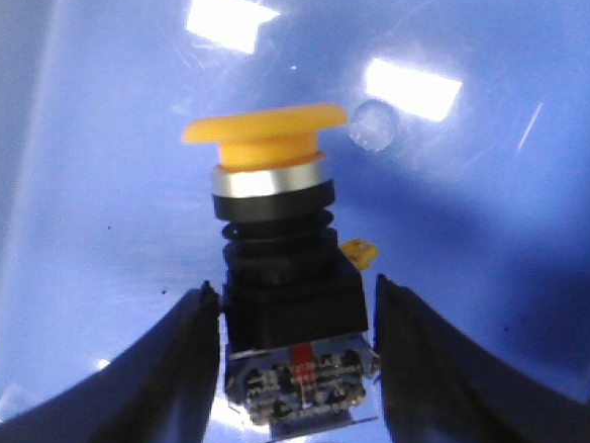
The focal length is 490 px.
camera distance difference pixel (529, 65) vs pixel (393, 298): 4 cm
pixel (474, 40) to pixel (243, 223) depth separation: 4 cm
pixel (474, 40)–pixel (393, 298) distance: 9 cm
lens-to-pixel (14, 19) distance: 16 cm
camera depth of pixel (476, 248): 17 cm
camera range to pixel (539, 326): 18 cm
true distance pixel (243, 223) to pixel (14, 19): 11 cm
